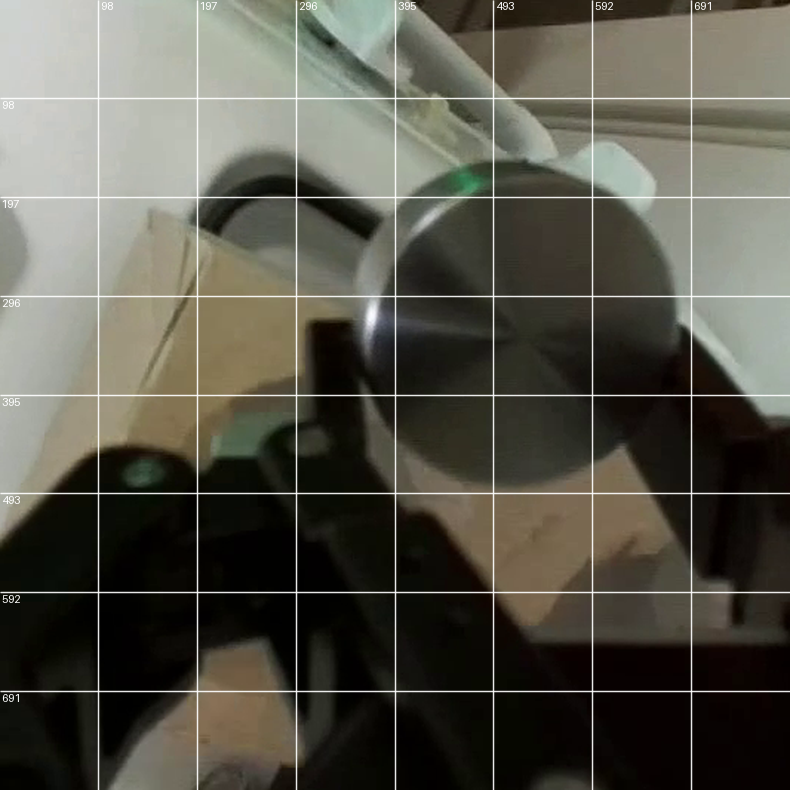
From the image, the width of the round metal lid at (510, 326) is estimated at 0.044 m.
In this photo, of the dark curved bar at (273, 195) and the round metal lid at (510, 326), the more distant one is the dark curved bar.
